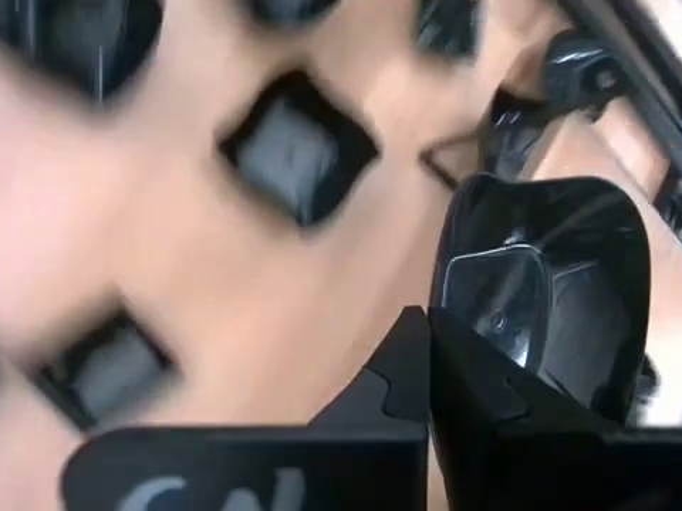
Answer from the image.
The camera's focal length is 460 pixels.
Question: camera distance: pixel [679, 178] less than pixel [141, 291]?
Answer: nope

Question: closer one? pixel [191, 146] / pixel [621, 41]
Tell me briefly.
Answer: Pretty sure it's pixel [191, 146].

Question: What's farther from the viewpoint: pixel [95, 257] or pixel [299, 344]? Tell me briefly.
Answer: Pixel [299, 344] is further away.

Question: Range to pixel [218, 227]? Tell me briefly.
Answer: It's about 12.3 inches away.

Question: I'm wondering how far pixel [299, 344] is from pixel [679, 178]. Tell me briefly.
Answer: Close to 17.7 inches.

